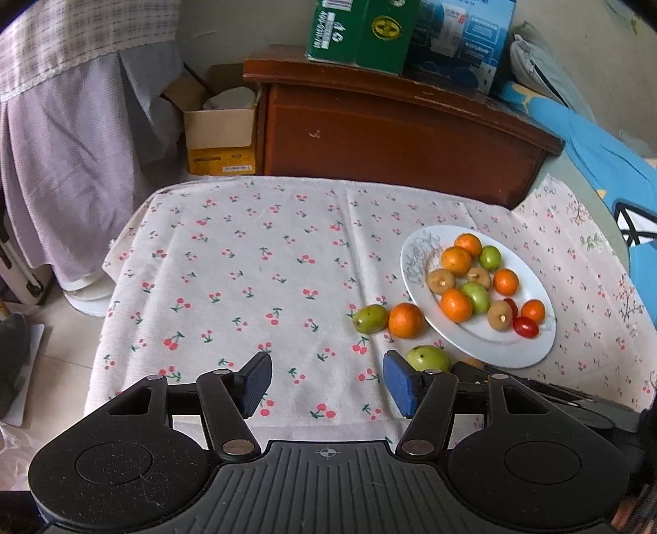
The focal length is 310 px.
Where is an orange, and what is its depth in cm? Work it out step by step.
Position in the image: (405, 319)
Edges: (404, 338), (408, 303)
Size in the image = sqrt((408 - 404)^2 + (338 - 303)^2) = 35 px
Actual size: about 3.0 cm
Distance = focal length * actual size / size in the image = 310 * 3.0 / 35 = 26.6 cm
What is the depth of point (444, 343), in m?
0.267
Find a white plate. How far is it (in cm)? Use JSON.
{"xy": [505, 349], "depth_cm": 25.9}
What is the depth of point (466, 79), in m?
0.471
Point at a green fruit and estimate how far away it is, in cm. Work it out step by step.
Position in the image: (370, 319)
Edges: (353, 325), (388, 313)
Size in the image = sqrt((388 - 353)^2 + (325 - 313)^2) = 37 px
Actual size: about 3.1 cm
Distance = focal length * actual size / size in the image = 310 * 3.1 / 37 = 26.0 cm
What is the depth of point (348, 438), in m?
0.197
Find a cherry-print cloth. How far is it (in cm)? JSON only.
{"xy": [224, 271], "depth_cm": 28.3}
